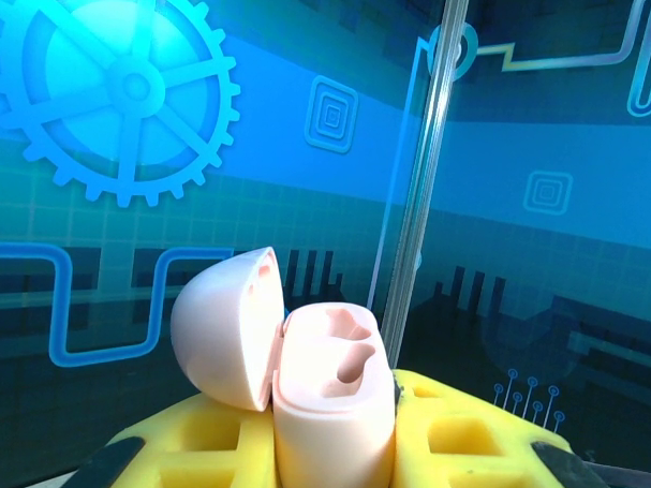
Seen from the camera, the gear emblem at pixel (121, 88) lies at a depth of 0.492 m.
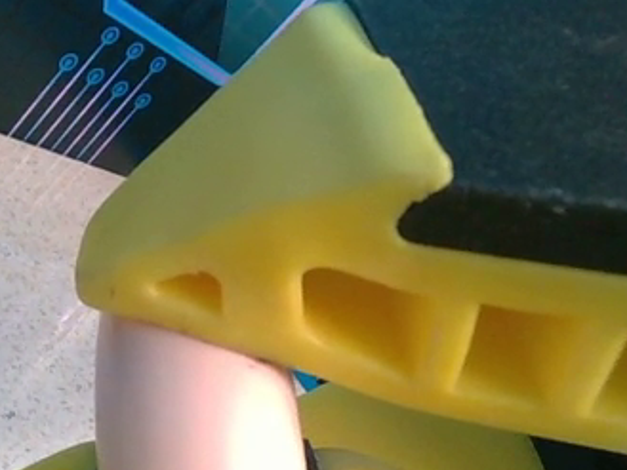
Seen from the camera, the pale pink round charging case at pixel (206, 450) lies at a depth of 0.065 m.
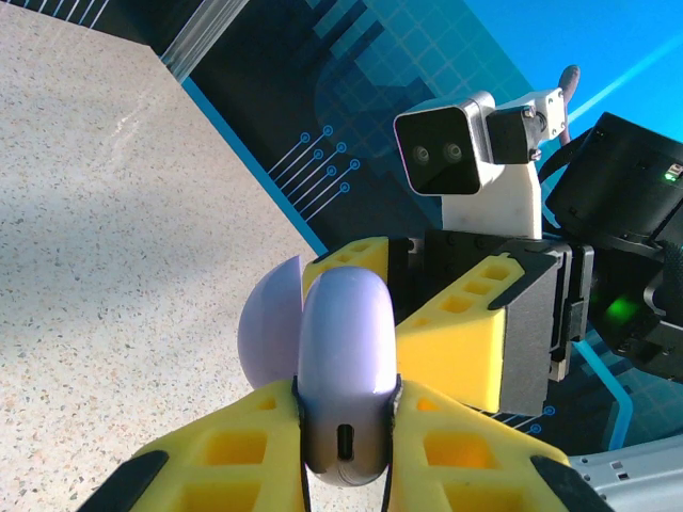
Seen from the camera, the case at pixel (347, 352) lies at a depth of 0.080 m.
